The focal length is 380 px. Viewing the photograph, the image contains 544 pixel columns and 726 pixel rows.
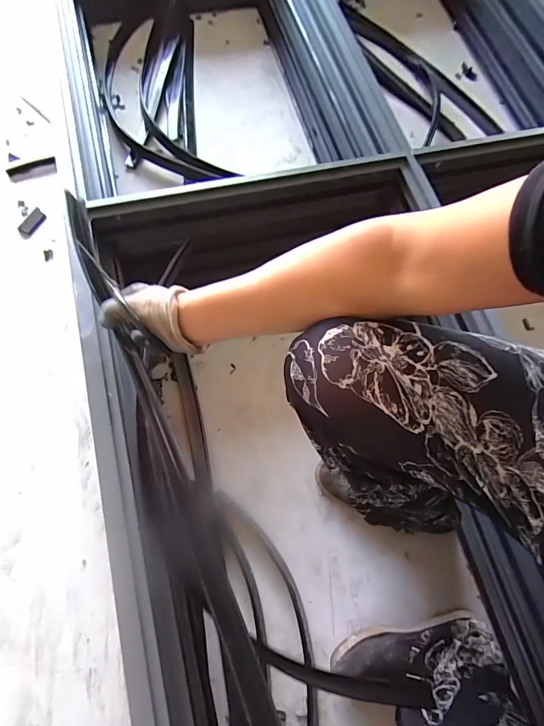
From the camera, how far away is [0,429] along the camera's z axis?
0.711m

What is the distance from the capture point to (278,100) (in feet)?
3.920

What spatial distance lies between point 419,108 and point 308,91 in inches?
13.37

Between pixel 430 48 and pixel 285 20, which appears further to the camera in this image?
pixel 430 48

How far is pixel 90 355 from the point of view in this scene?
0.548m

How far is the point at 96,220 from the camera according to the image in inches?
26.02

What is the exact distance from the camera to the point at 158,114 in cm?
120.7

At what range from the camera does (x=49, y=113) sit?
111.5cm

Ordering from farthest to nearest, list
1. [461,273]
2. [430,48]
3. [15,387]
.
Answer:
1. [430,48]
2. [15,387]
3. [461,273]

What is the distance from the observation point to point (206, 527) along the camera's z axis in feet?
2.030

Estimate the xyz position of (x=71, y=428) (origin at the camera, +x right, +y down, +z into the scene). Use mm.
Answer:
(-393, 139, 725)

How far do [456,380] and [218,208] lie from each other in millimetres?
546

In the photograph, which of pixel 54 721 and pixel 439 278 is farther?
pixel 54 721

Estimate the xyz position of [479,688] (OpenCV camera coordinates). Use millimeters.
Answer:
(253, 400, 409)

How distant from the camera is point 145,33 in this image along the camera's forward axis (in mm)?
1285

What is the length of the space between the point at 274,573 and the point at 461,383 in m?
0.484

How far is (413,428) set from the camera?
32.4 centimetres

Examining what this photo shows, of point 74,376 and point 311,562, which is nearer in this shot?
point 311,562

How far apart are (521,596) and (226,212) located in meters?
0.809

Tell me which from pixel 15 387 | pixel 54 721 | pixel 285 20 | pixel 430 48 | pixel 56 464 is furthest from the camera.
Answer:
pixel 430 48

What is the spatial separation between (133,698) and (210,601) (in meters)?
0.198

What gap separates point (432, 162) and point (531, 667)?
2.858 ft

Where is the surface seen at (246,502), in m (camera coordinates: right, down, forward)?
(-0.047, 0.261, 0.655)
